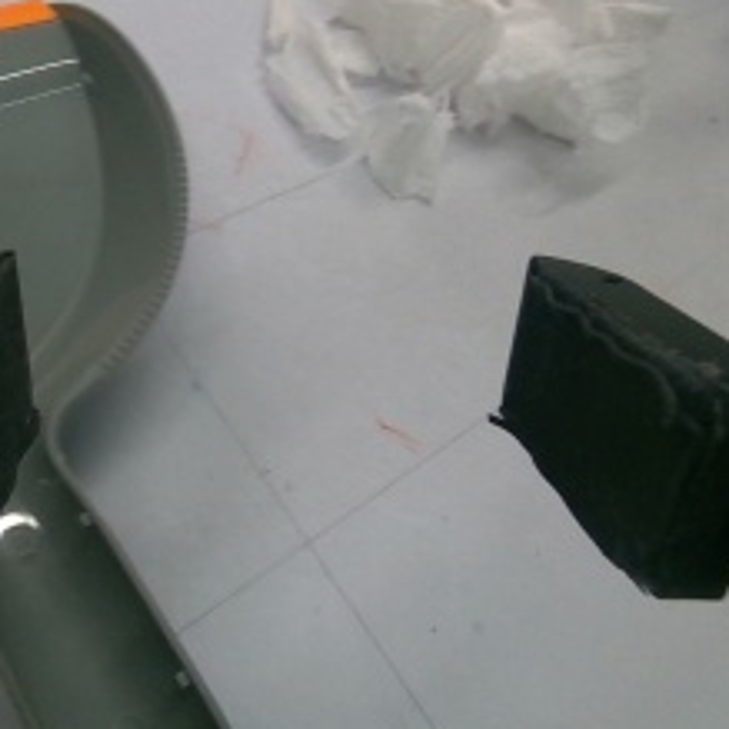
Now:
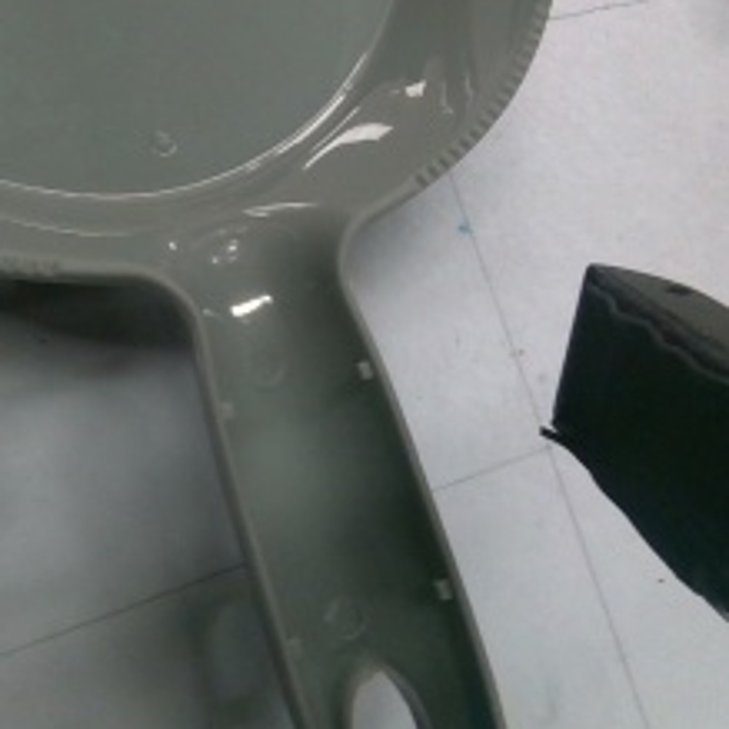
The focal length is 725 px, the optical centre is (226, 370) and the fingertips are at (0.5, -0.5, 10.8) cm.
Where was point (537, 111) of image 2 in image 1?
[235, 284]
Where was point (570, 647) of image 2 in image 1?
[370, 709]
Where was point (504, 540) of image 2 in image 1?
[290, 631]
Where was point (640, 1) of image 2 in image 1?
[296, 188]
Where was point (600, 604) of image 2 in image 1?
[388, 664]
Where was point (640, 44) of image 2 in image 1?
[305, 217]
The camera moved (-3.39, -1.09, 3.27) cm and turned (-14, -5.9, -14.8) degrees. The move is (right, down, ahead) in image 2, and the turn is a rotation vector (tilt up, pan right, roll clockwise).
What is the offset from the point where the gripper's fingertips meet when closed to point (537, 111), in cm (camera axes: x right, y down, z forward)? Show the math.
In image 1: (235, 284)
Lens distortion: small
With the camera's turn undone = (235, 284) rotated by (14, 5.9, 14.8) degrees = (360, 111)
Shift in x = 360 - 537 = -177 px
Pixels from centre = 360 - 226 = 134 px
Depth = (focal length * move right - pixels from centre * move ahead) / shift = (725 * (-3.39) - 134 * 3.27) / (-177) = (-2457.75 - 438.18) / (-177) = -2895.93 / (-177) = 16.4 cm
Right of the camera = (x - centre x) * depth / focal length = (537 - 226) * 16.4 / 725 = 7.0 cm
Down from the camera = (y - centre y) * depth / focal length = (111 - 370) * 16.4 / 725 = -5.9 cm
Offset = (right, down, depth) - fingertips = (7.0, -5.9, 16.4) - (0.5, -0.5, 10.8) = (6.5, -5.4, 5.6) cm
Between the fingers? no
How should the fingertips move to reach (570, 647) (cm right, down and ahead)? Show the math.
In image 1: (370, 709)
Lens distortion: small
With the camera's turn undone = (370, 709) rotated by (14, 5.9, 14.8) degrees = (369, 550)
Shift in x = 369 - 570 = -201 px
Pixels from centre = 369 - 226 = 143 px
Depth = (focal length * move right - pixels from centre * move ahead) / shift = (725 * (-3.39) - 143 * 3.27) / (-201) = (-2457.75 - 467.61) / (-201) = -2925.36 / (-201) = 14.6 cm
Right of the camera = (x - centre x) * depth / focal length = (570 - 226) * 14.6 / 725 = 6.9 cm
Down from the camera = (y - centre y) * depth / focal length = (647 - 370) * 14.6 / 725 = 5.6 cm
Offset = (right, down, depth) - fingertips = (6.9, 5.6, 14.6) - (0.5, -0.5, 10.8) = (6.4, 6.1, 3.8) cm
Between the fingers? no
